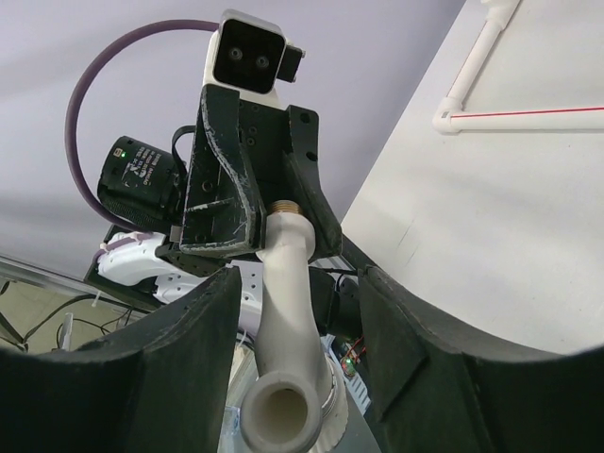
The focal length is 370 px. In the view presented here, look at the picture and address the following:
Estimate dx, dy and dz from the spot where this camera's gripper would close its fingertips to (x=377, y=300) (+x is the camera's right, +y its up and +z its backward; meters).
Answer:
(0.025, -0.004, 0.033)

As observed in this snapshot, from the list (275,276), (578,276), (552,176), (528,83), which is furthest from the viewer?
(528,83)

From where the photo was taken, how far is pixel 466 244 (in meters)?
0.446

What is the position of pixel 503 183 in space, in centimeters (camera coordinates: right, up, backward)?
(23.9, 5.7, -43.5)

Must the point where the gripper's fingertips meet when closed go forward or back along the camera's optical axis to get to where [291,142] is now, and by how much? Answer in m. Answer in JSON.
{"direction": "forward", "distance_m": 0.066}

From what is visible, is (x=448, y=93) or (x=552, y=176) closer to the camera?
(x=552, y=176)

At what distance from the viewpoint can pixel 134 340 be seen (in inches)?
2.96

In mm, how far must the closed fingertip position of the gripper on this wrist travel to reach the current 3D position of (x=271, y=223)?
24

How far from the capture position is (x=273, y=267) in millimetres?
139

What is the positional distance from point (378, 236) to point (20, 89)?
65.0 cm

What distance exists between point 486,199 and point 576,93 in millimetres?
142

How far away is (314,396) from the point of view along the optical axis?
10.0cm

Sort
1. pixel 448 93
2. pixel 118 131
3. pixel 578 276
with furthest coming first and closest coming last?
pixel 118 131 → pixel 448 93 → pixel 578 276

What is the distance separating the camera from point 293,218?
15.2 centimetres

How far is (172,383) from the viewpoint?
0.072 metres

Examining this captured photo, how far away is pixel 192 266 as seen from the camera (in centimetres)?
36.4

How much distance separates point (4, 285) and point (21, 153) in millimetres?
250

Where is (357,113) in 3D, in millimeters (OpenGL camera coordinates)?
(116, 253, -789)

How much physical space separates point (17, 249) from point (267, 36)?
710mm

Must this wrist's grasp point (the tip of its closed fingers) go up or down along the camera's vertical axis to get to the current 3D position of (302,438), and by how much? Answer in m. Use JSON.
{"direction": "down", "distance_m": 0.036}

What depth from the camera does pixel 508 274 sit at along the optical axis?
38.1 centimetres

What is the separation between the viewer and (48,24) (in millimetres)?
591

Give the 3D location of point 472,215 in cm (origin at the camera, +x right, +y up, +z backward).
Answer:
(21.1, 2.0, -45.8)

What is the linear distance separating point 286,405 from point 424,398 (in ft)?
0.141

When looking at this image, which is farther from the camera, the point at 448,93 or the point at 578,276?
the point at 448,93

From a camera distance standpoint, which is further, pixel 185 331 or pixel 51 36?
pixel 51 36

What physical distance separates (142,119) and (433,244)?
55.8cm
